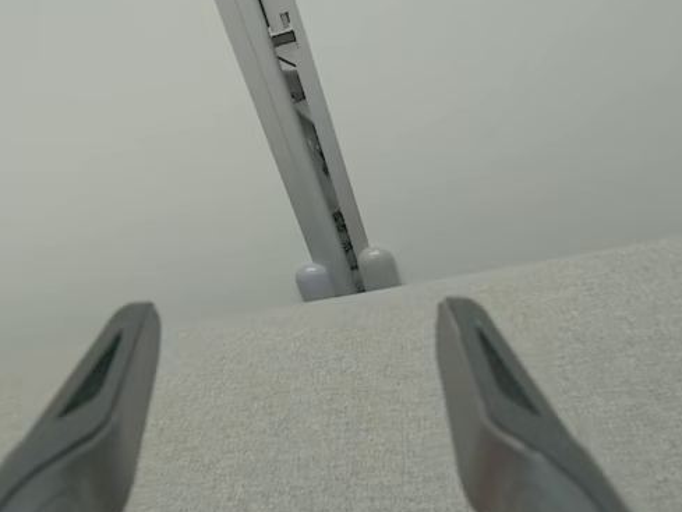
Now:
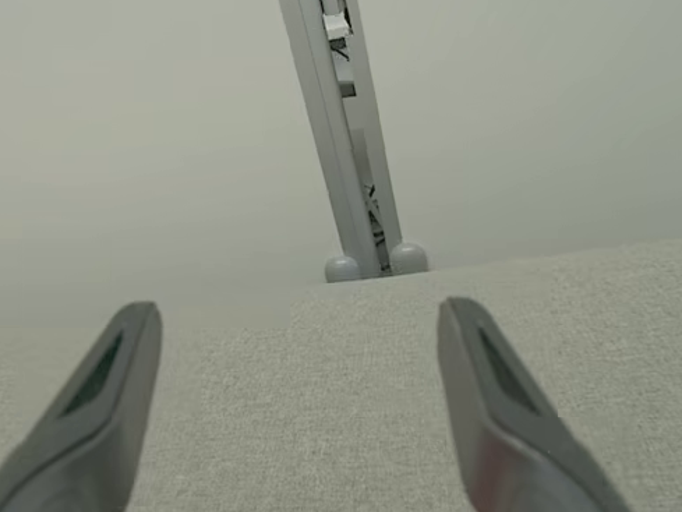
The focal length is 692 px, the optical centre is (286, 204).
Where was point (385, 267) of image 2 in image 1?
[354, 271]
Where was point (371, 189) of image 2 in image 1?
[332, 190]
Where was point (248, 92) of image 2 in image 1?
[202, 108]
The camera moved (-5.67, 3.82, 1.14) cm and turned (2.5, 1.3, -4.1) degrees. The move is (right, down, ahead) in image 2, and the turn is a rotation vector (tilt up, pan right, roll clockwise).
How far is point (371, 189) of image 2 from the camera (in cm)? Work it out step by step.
In image 1: (332, 190)
Lens distortion: small
With the camera's turn undone = (332, 190) rotated by (-2.5, -1.3, 4.1) degrees = (316, 223)
Shift in x = 316 - 371 = -55 px
Pixels from centre = 316 - 286 = 30 px
Depth = (focal length × move right - pixels from centre × move ahead) / shift = (692 × (-5.67) - 30 × 1.14) / (-55) = (-3923.64 - 34.2) / (-55) = -3957.84 / (-55) = 72.0 cm
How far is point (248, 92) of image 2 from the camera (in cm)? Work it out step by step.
In image 1: (202, 108)
Lens distortion: small
With the camera's turn undone = (202, 108) rotated by (-2.5, -1.3, 4.1) degrees = (193, 132)
Shift in x = 193 - 248 = -55 px
Pixels from centre = 193 - 286 = -93 px
Depth = (focal length × move right - pixels from centre × move ahead) / shift = (692 × (-5.67) - (-93) × 1.14) / (-55) = (-3923.64 - (-106.02)) / (-55) = -3817.62 / (-55) = 69.4 cm
